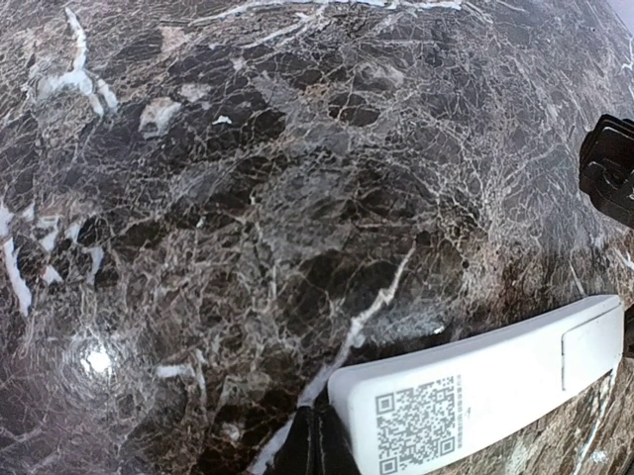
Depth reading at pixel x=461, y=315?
11.4 centimeters
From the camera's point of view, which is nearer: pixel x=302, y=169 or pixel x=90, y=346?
pixel x=90, y=346
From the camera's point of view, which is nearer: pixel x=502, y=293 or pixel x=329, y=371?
pixel x=329, y=371
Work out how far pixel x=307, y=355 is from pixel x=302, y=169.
5.9 centimeters
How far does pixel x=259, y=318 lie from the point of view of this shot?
9.9 centimeters
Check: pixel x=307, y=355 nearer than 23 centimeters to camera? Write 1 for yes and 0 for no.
1
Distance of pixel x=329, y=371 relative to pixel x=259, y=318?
2.8 centimeters
